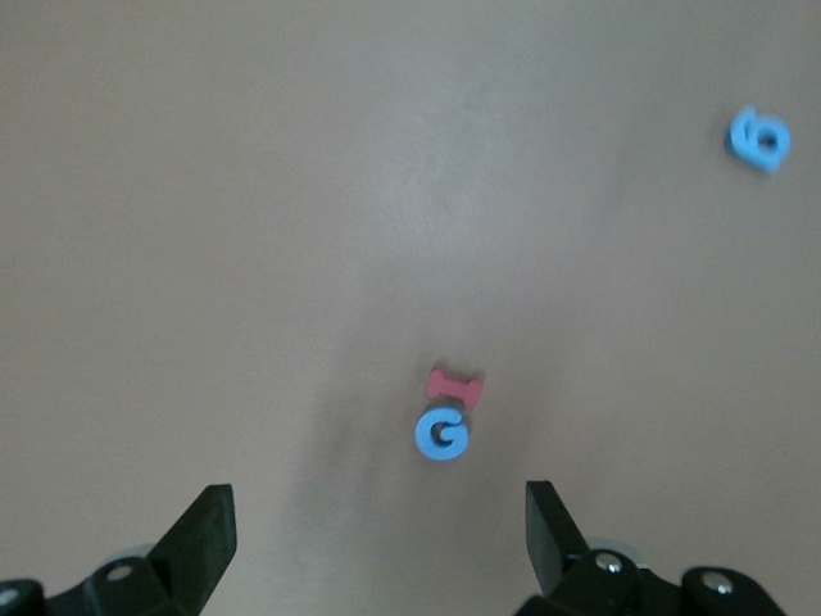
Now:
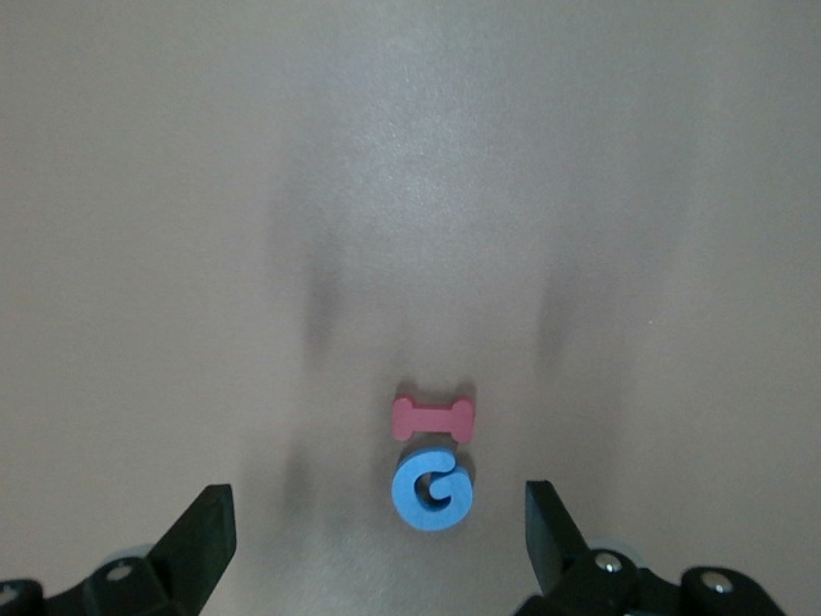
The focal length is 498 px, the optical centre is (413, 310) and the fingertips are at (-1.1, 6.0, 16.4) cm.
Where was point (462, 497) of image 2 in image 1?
[461, 441]
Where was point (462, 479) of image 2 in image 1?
[464, 430]
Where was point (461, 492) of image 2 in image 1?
[461, 438]
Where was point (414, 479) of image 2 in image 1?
[431, 424]
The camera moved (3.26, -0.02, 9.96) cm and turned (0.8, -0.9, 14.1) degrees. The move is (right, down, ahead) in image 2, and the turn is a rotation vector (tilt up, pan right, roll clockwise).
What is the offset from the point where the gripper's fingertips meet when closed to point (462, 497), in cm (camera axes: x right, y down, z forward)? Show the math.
In image 1: (461, 441)
Lens distortion: small
With the camera's turn undone = (461, 441) rotated by (-0.8, 0.9, -14.1) degrees = (501, 432)
Shift in y = 432 - 497 = -65 px
Pixels from centre = 432 - 310 = 122 px
Depth = (focal length × move down - pixels from centre × move ahead) / shift = (498 × (-0.02) - 122 × 9.96) / (-65) = (-9.96 - 1215.12) / (-65) = -1225.08 / (-65) = 18.8 cm
Right of the camera = (x - centre x) × depth / focal length = (462 - 413) × 18.8 / 498 = 1.8 cm
Down from the camera = (y - centre y) × depth / focal length = (497 - 310) × 18.8 / 498 = 7.1 cm
From the fingertips = (right, down, depth) - fingertips = (1.8, 7.1, 18.8) - (-1.1, 6.0, 16.4) = (2.9, 1.1, 2.4) cm
If I closed now, would that point be between the fingertips? no
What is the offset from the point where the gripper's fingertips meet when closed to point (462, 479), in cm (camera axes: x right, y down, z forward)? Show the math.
In image 1: (464, 430)
Lens distortion: small
With the camera's turn undone = (464, 430) rotated by (-0.8, 0.9, -14.1) degrees = (501, 420)
Shift in y = 420 - 479 = -59 px
Pixels from centre = 420 - 310 = 110 px
Depth = (focal length × move down - pixels from centre × move ahead) / shift = (498 × (-0.02) - 110 × 9.96) / (-59) = (-9.96 - 1095.6) / (-59) = -1105.56 / (-59) = 18.7 cm
Right of the camera = (x - centre x) × depth / focal length = (462 - 413) × 18.7 / 498 = 1.8 cm
Down from the camera = (y - centre y) × depth / focal length = (479 - 310) × 18.7 / 498 = 6.3 cm
From the fingertips = (right, down, depth) - fingertips = (1.8, 6.3, 18.7) - (-1.1, 6.0, 16.4) = (2.9, 0.3, 2.3) cm
If I closed now, would that point be between the fingertips? no
